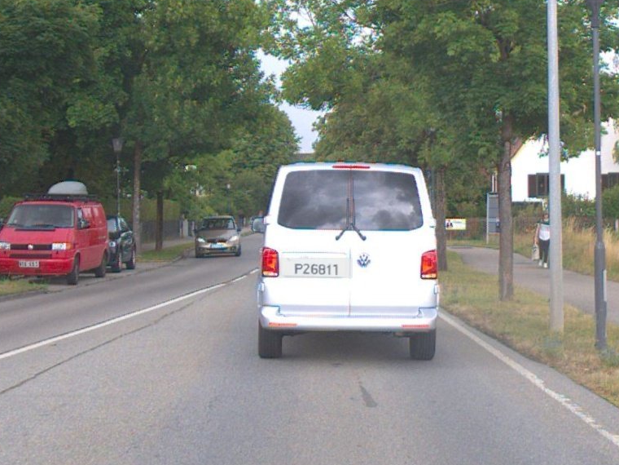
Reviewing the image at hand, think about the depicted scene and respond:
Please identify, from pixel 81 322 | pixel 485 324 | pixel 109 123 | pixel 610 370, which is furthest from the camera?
pixel 109 123

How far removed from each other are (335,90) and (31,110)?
30.8ft

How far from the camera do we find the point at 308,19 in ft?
107

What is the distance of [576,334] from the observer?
52.7 feet

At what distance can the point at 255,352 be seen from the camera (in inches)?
568

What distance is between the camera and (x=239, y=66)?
48913 mm

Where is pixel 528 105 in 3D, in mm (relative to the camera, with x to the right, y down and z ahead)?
(3420, -1887, 20427)

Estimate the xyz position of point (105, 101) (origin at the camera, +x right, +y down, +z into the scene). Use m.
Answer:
(-6.94, -4.27, 45.29)

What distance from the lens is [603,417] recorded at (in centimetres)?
987

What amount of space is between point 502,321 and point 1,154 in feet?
37.6

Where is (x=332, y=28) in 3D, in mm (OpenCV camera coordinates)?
(578, -4760, 32285)

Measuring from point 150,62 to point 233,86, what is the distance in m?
3.15

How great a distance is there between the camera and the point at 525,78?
21056 millimetres

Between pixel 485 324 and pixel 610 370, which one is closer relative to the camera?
pixel 610 370

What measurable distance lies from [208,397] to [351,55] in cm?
2112

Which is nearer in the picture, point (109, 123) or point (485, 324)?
point (485, 324)

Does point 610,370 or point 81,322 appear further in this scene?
point 81,322

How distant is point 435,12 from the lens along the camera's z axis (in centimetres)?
2225

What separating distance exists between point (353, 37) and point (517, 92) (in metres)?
12.5

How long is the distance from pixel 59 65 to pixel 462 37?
939cm

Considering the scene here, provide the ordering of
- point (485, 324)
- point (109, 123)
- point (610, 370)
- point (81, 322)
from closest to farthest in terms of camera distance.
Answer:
point (610, 370) < point (485, 324) < point (81, 322) < point (109, 123)

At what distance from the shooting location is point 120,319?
19370mm

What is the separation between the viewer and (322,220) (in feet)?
42.1
